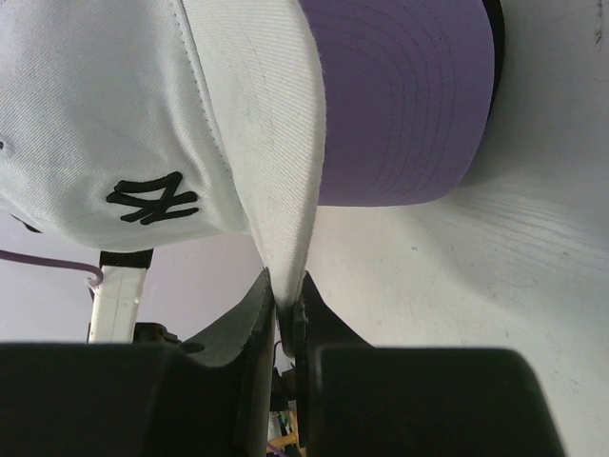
Seen from the camera, the point at [24, 423] lies at a depth of 2.9 centimetres.
From the viewpoint of this photo, the point at [77, 198] is 17.7 centimetres away.
The image puts the point at [410, 325] at a depth of 32.6 centimetres.
The camera's distance to the point at [114, 298] comes out to 48.2 centimetres.
As far as I can tell, the point at [187, 123] is 16.5 centimetres from the camera.
The camera sees the point at [119, 92] at a depth of 15.8 centimetres.
The point at [559, 120] is at a depth of 15.5 centimetres.
Measured point to point, the point at [410, 325] and the point at [24, 423] are 32.5 centimetres apart.
